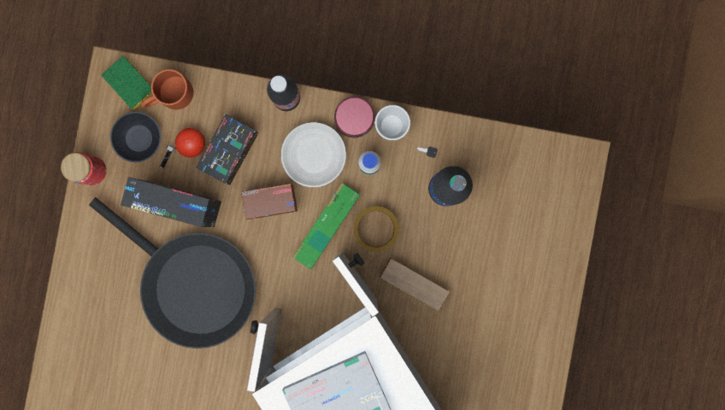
Of the sponge located at <127, 82> and the point at <598, 121>, the one sitting further away is the point at <598, 121>.
Measured point to point, the point at <545, 247> and the jar located at <83, 168> are 97 cm apart.
The straight-line distance between the sponge located at <127, 82> and the bowl located at <313, 155> is 42 cm.
Between the point at <628, 137> and the point at <235, 295>, the one closer to the camera is the point at <235, 295>.
Comparing the point at <541, 90> with the point at <545, 247>, the object at greater depth is the point at <541, 90>.
